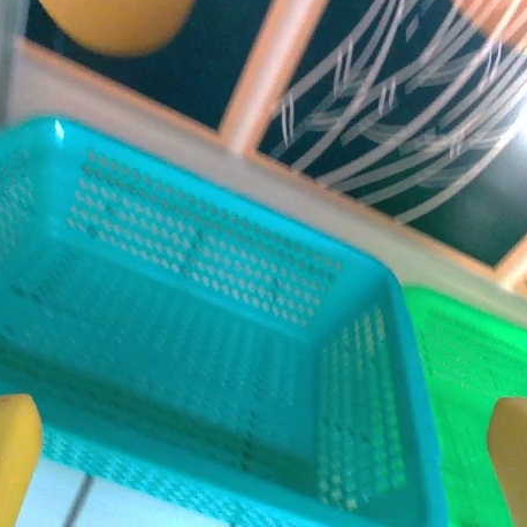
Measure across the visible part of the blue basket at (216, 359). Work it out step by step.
True size ≈ 24.1 cm
Opposite edges: (121, 484), (228, 192)
Apparent size = √((228 − 121)² + (484 − 192)²) = 311 px
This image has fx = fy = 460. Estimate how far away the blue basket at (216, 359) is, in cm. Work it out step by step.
Depth = focal length × true size ÷ apparent size = 460 × 24.1 ÷ 311 = 35.6 cm
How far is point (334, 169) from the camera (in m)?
0.48
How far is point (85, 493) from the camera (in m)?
0.28
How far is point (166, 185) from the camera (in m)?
0.40
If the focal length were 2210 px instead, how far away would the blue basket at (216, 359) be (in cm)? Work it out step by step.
Depth = focal length × true size ÷ apparent size = 2210 × 24.1 ÷ 311 = 171.3 cm
